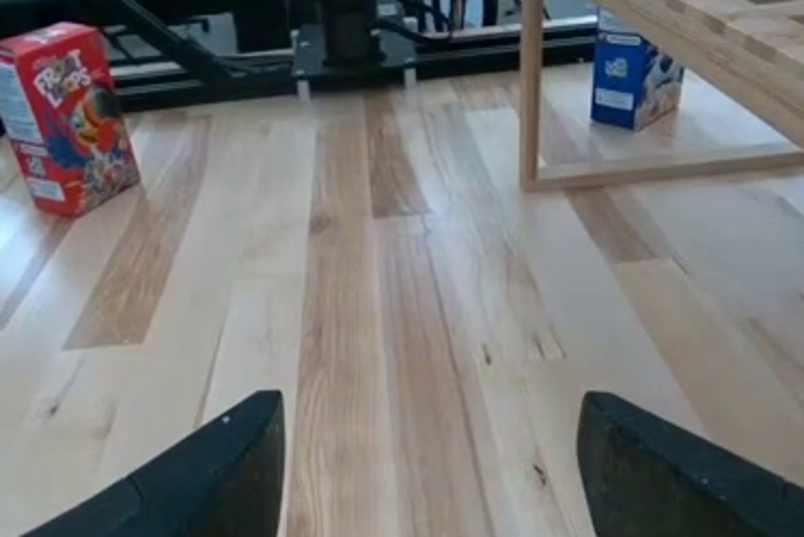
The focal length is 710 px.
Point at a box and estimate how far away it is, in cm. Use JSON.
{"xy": [48, 76], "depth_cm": 49.2}
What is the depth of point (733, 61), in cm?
19.3
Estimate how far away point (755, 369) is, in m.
0.33
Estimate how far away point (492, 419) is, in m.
0.32
